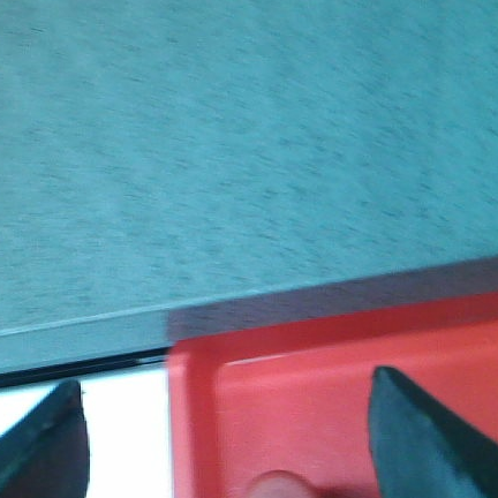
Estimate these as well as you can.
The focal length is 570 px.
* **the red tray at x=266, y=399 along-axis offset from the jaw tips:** 8.0 inches
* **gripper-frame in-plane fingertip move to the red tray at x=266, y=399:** 0.9 inches to the right, 5.2 inches down
